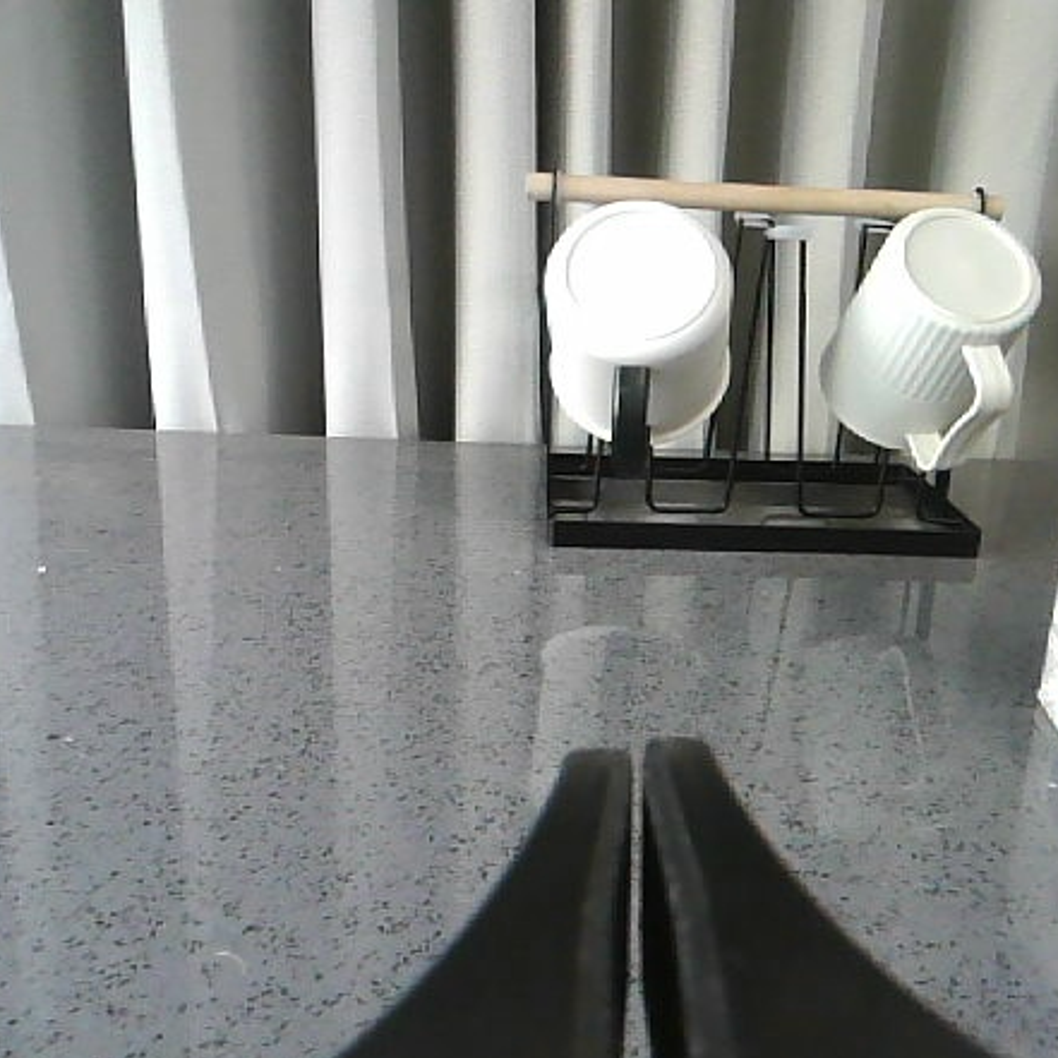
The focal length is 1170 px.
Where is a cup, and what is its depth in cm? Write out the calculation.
Position in the image: (912, 370)
Edge pixels: (878, 444), (1001, 226)
Apparent size = √((1001 − 878)² + (444 − 226)²) = 250 px
True size ≈ 11.8 cm
Depth = focal length × true size / apparent size = 1170 × 11.8 / 250 = 55.2 cm
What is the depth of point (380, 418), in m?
0.77
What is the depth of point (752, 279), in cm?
75.7
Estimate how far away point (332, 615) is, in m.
0.50
